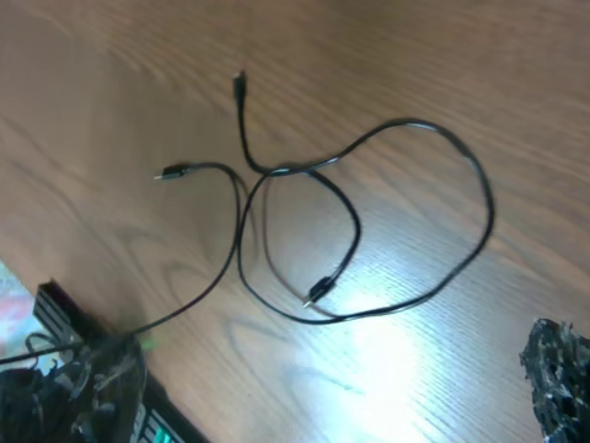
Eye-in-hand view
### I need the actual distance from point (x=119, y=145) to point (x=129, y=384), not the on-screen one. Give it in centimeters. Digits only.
52.5

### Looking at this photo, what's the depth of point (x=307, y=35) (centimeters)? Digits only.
38.3

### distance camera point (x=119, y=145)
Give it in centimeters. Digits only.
55.8

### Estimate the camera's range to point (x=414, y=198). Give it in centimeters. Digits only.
34.0

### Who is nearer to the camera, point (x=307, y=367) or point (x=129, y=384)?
point (x=129, y=384)

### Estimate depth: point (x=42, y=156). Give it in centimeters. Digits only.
67.2

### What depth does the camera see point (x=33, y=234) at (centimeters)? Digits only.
71.2

